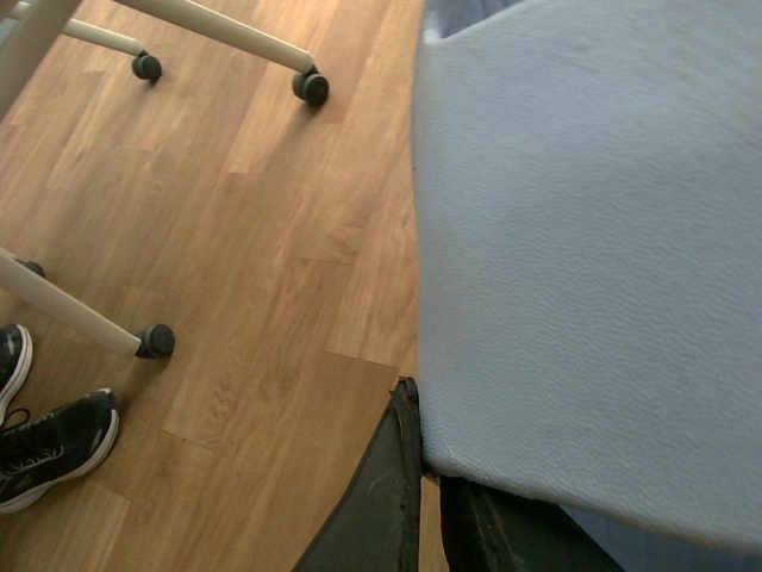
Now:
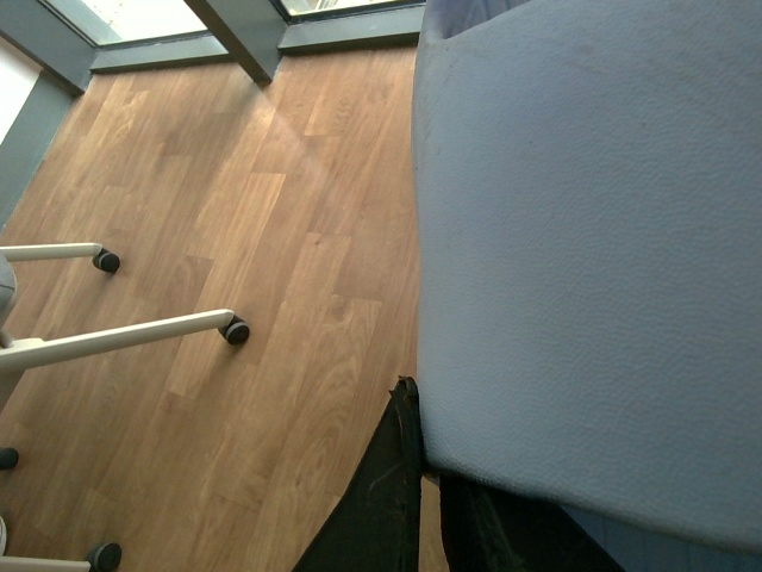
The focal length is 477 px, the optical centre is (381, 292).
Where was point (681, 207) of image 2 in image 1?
moved
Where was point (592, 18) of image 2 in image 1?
moved
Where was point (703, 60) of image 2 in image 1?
moved
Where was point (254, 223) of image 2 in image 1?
hidden
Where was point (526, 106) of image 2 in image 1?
moved
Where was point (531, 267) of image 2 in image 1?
moved
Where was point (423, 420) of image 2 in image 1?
on the gripper
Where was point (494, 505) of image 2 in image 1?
on the gripper
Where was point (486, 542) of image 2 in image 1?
on the gripper
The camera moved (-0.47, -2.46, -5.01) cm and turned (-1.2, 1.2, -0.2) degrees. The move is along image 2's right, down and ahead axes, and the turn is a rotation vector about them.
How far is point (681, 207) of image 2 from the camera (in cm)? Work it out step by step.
Match in image 1: it moved, so can't triangulate
Estimated depth ≈ 5.9 cm
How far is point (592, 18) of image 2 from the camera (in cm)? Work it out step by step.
Match in image 1: it moved, so can't triangulate
Estimated depth ≈ 6.6 cm
